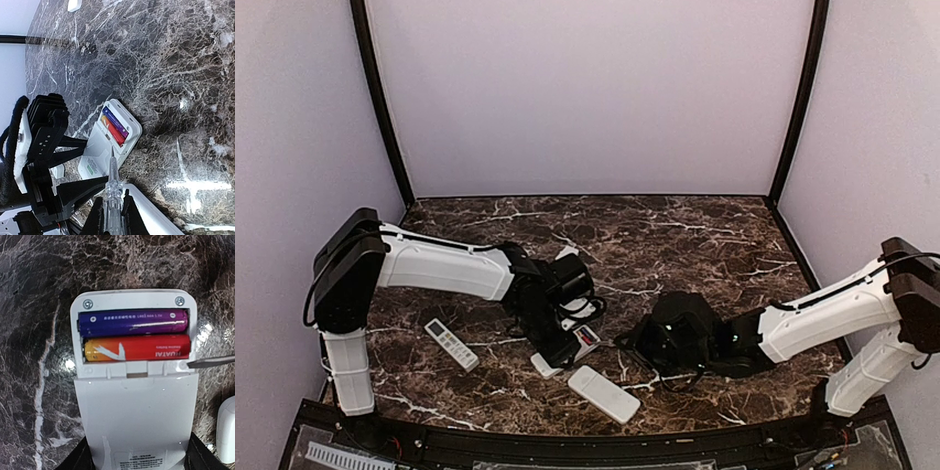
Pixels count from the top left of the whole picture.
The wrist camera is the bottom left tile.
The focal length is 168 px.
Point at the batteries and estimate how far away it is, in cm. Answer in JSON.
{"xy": [135, 348], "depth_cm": 6.6}
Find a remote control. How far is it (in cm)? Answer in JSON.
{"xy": [135, 411], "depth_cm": 7.2}
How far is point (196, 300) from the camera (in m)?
0.077
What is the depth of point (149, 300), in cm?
6.2
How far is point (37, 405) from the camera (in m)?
0.087
